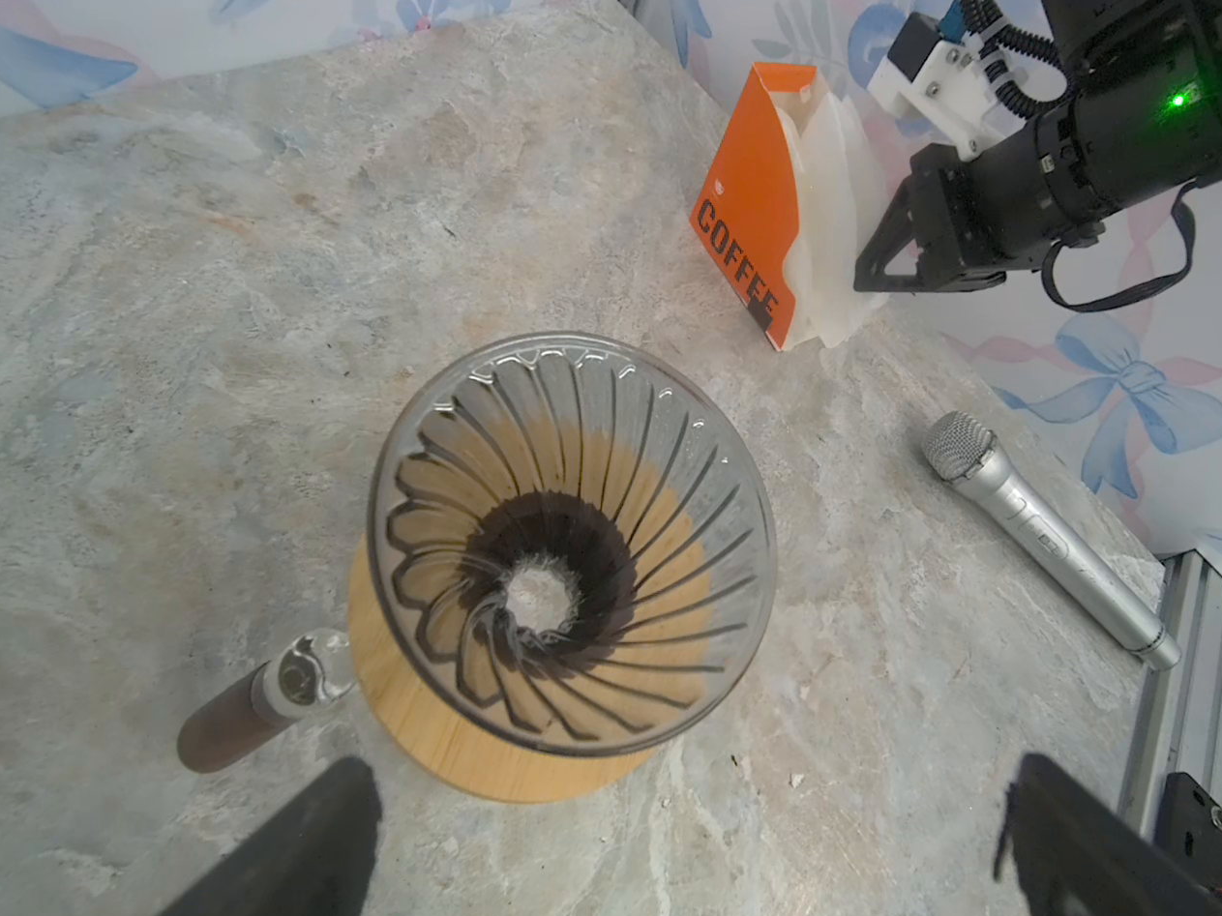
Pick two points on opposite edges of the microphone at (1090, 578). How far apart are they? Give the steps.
True size ≈ 23.7 cm
Edge pixels: (934, 423), (1175, 663)
Size in the image = √((1175 - 934)² + (663 - 423)²) = 340 px
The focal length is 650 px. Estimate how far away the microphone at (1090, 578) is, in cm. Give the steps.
Depth = focal length × true size / size in the image = 650 × 23.7 / 340 = 45.3 cm
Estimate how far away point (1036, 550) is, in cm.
47.9
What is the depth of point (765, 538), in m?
0.195
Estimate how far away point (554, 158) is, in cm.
48.9
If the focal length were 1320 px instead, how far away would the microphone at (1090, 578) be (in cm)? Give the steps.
Depth = focal length × true size / size in the image = 1320 × 23.7 / 340 = 92.0 cm
